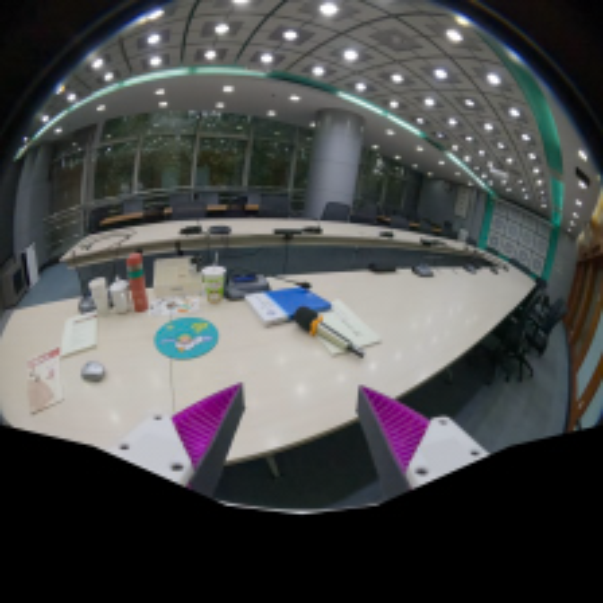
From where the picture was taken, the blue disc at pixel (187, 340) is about 0.670 meters away.
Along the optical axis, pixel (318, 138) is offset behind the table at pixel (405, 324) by 2.884 meters.
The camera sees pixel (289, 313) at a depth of 0.851 meters.
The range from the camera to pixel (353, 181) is 4.157 meters.
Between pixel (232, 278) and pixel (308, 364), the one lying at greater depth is pixel (232, 278).
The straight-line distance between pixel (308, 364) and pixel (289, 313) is 0.242 meters.
